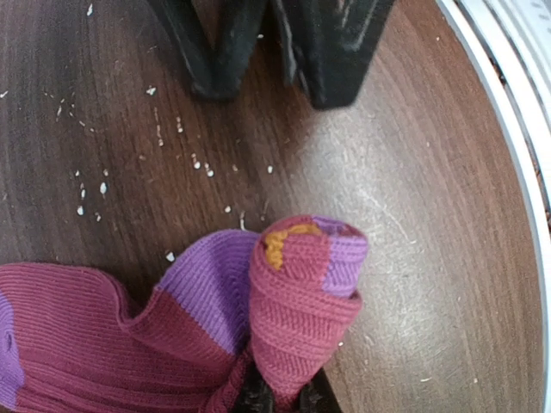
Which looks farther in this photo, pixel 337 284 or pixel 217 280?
pixel 217 280

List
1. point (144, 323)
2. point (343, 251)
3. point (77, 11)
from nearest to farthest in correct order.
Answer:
1. point (343, 251)
2. point (144, 323)
3. point (77, 11)

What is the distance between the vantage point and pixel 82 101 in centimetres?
10.4

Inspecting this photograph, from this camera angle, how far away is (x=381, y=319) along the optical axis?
0.349 feet

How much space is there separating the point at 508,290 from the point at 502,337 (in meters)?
0.025

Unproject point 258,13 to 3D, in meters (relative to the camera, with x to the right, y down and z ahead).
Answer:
(-0.010, -0.080, 0.096)

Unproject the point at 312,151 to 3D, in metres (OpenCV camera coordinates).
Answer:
(0.011, -0.024, 0.108)

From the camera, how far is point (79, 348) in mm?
90

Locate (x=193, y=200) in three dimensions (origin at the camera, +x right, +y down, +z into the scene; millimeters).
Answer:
(-33, -5, 105)

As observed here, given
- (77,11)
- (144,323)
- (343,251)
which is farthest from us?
(77,11)

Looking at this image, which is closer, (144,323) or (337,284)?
(337,284)

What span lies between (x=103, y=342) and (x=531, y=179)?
0.215 metres

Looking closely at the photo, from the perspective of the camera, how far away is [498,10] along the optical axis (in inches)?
4.70

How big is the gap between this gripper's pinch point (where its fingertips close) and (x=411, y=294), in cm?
5.7

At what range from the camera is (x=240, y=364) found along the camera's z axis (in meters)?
0.084

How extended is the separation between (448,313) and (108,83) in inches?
7.14

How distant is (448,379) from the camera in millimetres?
107

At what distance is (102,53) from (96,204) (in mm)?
73

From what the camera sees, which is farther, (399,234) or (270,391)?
(399,234)

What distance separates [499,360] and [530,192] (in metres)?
0.089

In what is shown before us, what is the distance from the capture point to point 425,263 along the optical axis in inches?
4.28

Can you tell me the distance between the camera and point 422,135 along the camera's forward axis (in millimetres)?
111

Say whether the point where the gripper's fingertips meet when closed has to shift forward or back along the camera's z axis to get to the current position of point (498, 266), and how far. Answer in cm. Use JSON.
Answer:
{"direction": "forward", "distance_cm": 1.8}

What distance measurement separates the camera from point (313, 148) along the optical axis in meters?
0.108

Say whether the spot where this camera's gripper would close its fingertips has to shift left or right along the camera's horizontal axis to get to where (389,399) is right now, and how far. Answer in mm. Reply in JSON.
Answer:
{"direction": "right", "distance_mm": 46}

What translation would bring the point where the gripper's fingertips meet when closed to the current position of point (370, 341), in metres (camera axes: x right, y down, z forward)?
(0.034, -0.002, 0.013)

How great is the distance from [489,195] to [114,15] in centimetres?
20.4
